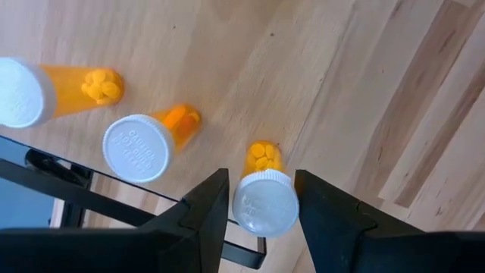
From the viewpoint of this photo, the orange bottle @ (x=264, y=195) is 0.088 m away.
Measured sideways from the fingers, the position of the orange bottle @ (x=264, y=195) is 0.003 m to the left.
